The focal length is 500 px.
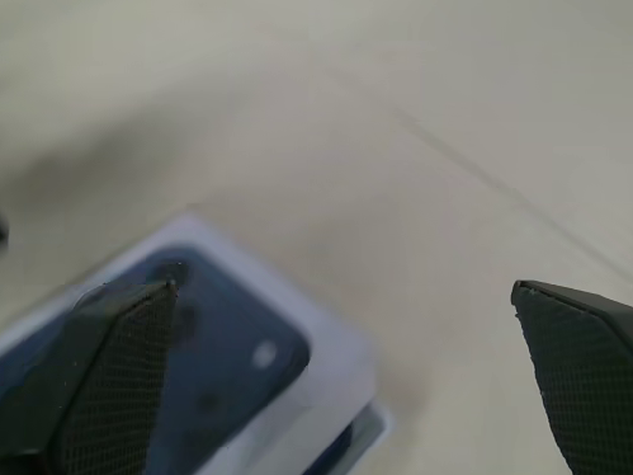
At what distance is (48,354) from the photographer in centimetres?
6.5

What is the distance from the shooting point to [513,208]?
0.22m

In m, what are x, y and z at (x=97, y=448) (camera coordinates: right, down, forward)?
(-0.029, 0.028, 0.063)

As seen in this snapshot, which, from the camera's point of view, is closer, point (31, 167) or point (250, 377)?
point (250, 377)

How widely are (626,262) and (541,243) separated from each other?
0.110ft

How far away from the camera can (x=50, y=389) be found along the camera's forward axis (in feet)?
0.20

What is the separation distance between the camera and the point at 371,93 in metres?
0.27

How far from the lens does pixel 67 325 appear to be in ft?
0.23

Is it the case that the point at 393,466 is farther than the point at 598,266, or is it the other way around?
the point at 598,266

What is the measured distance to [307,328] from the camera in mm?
160

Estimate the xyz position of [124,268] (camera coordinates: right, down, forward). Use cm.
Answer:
(-6.9, 1.1, 17.8)

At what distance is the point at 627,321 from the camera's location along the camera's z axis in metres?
0.07

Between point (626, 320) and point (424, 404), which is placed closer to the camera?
point (626, 320)

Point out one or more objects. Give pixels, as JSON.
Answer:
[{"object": "white box", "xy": [296, 427]}]

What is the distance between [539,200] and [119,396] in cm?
20.2

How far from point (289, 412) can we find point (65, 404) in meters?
0.10

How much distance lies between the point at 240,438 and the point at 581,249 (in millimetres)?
156

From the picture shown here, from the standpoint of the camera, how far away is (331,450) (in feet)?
0.48
